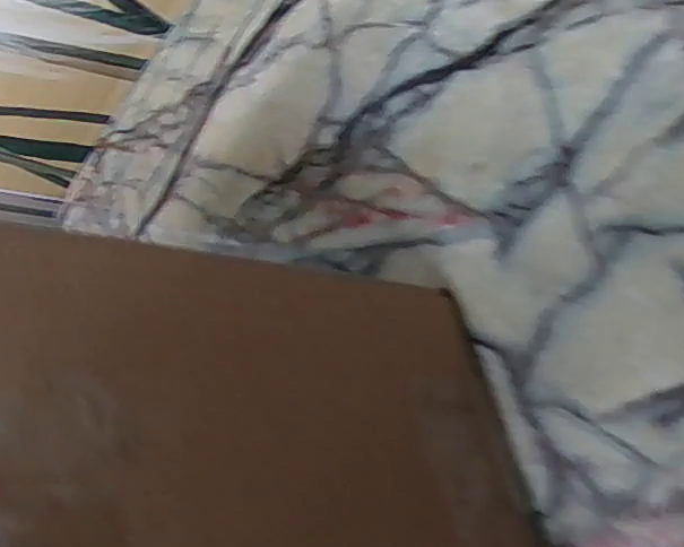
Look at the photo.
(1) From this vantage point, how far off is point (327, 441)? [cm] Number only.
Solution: 18.6
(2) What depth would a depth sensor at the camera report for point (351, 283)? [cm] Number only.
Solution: 21.8
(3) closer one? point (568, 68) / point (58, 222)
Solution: point (568, 68)
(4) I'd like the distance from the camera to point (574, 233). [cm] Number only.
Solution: 19.9
